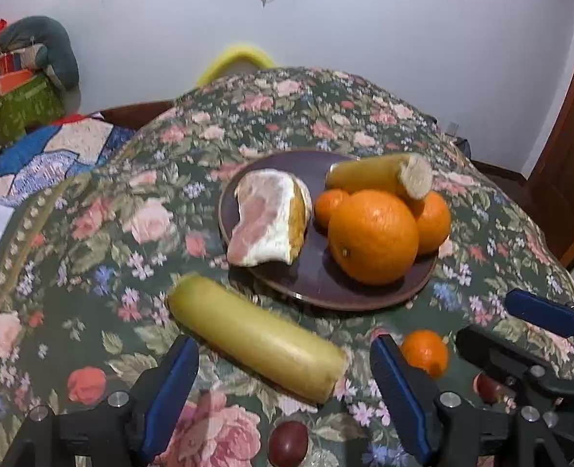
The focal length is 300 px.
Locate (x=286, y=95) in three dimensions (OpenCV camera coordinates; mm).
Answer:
(-2, -271, 542)

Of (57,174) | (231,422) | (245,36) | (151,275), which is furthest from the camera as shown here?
(245,36)

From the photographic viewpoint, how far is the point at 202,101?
562mm

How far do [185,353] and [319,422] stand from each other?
0.091 m

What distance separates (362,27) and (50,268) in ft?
5.067

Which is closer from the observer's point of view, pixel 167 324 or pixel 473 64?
pixel 167 324

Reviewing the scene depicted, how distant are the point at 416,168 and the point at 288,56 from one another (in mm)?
1364

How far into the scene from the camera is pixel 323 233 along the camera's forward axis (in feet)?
0.840

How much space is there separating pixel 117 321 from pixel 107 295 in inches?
0.94

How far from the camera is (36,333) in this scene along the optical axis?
152 mm

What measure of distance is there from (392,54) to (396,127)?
109.4 centimetres

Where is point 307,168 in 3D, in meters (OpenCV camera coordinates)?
(0.021, -0.068, 0.308)

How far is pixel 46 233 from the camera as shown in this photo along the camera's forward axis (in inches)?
9.82

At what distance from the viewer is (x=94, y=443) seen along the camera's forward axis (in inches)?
1.85

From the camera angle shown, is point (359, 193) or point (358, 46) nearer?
point (359, 193)

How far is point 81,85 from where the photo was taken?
117.3cm

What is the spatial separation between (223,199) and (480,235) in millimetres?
266

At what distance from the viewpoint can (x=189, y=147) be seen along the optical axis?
16.86 inches

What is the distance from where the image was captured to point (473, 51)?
1217mm

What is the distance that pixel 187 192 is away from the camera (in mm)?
276

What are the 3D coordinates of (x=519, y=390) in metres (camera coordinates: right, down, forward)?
(0.096, 0.061, 0.080)

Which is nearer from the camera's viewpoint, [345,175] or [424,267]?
[424,267]

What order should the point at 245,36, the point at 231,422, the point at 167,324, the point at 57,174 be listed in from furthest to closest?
the point at 245,36, the point at 57,174, the point at 167,324, the point at 231,422
